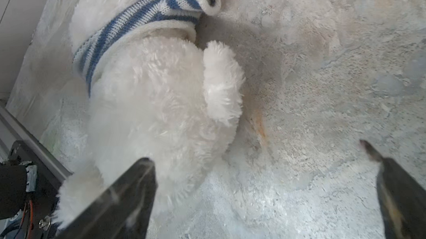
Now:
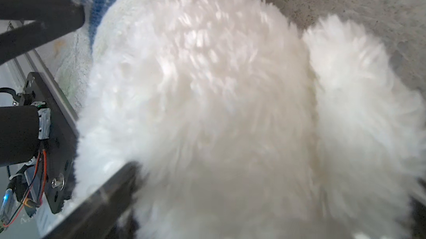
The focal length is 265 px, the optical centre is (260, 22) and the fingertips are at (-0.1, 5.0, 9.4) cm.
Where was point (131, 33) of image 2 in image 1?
[117, 61]
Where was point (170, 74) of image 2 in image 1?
[139, 71]
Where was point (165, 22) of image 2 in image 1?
[136, 53]
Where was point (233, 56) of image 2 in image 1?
[167, 62]
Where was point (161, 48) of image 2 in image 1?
[134, 63]
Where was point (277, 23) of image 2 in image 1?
[190, 48]
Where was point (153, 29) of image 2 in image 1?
[130, 56]
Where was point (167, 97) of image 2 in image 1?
[138, 80]
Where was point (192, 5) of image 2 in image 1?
[149, 44]
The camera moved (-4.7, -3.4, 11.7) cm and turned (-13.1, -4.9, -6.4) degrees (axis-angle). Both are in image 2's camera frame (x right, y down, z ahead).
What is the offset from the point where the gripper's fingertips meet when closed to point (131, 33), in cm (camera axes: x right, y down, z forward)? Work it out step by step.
In image 1: (117, 61)
Lens distortion: small
With the camera's turn undone = (117, 61) rotated by (13.1, 4.9, 6.4) degrees = (145, -14)
Shift in y = -14 − 33 = -47 px
Pixels from centre = -14 − 22 = -36 px
Depth = (focal length × move down − pixels from centre × move ahead) ÷ shift = (265 × (-3.4) − (-36) × 11.7) ÷ (-47) = (-901 − (-421.2)) ÷ (-47) = -479.8 ÷ (-47) = 10.2 cm
Right of the camera = (x − centre x) × depth ÷ focal length = (131 − 260) × 10.2 ÷ 265 = -5.0 cm
Down from the camera = (y − centre y) × depth ÷ focal length = (33 − 22) × 10.2 ÷ 265 = 0.4 cm
From the fingertips = (right, down, depth) − fingertips = (-5.0, 0.4, 10.2) − (-0.1, 5.0, 9.4) = (-4.9, -4.6, 0.8) cm
Between the fingers? no
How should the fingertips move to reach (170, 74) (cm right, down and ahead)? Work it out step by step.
In image 1: (139, 71)
Lens distortion: small
With the camera's turn undone = (139, 71) rotated by (13.1, 4.9, 6.4) degrees = (165, -3)
Shift in y = -3 − 74 = -77 px
Pixels from centre = -3 − 22 = -25 px
Depth = (focal length × move down − pixels from centre × move ahead) ÷ shift = (265 × (-3.4) − (-25) × 11.7) ÷ (-77) = (-901 − (-292.5)) ÷ (-77) = -608.5 ÷ (-77) = 7.9 cm
Right of the camera ≈ -2.7 cm
Down from the camera ≈ 1.4 cm
From the fingertips = (right, down, depth) − fingertips = (-2.7, 1.4, 7.9) − (-0.1, 5.0, 9.4) = (-2.6, -3.6, -1.5) cm
Between the fingers? no
